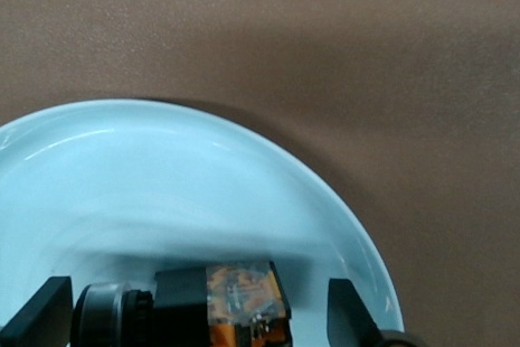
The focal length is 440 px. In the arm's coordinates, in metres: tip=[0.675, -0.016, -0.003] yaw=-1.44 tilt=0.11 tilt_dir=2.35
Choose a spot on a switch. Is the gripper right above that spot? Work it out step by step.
Switch: pixel (224, 329)
Spot straight below the gripper: (200, 302)
Gap right in the image ≈ 0.013 m
Gap up in the image ≈ 0.010 m (measured in the arm's xy plane; from this camera angle, the point appears below the landing spot)
Image right, in the arm's axes = (cos(yaw), sin(yaw)) = (cos(-1.44), sin(-1.44)) = (0.130, -0.991)
Image up, in the arm's axes = (-sin(yaw), cos(yaw)) = (0.991, 0.130)
Move = gap right · image right + gap up · image up = 0.013 · (0.130, -0.991) + 0.010 · (0.991, 0.130) = (0.012, -0.012) m
New position = tip + move = (0.675, -0.016) + (0.012, -0.012) = (0.687, -0.028) m
Length of the move = √(0.012² + (-0.012)²) = 0.017 m
Lined up (within 0.02 m)? 0.017 < 0.02, so yes
